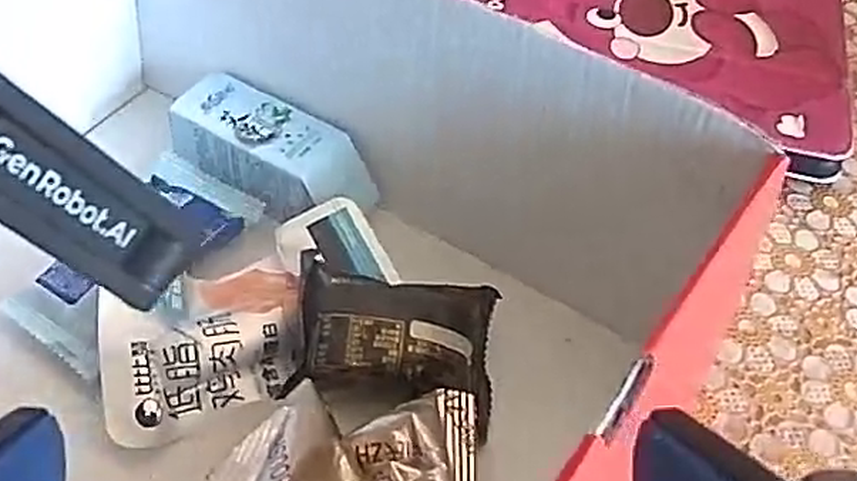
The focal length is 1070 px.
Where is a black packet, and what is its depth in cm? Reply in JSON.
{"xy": [405, 337], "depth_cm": 34.0}
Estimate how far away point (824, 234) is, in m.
0.426
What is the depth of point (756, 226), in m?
0.295
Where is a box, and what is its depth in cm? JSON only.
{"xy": [538, 171], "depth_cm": 36.4}
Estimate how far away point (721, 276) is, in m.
0.287
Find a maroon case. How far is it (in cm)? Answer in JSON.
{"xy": [752, 36], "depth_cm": 49.4}
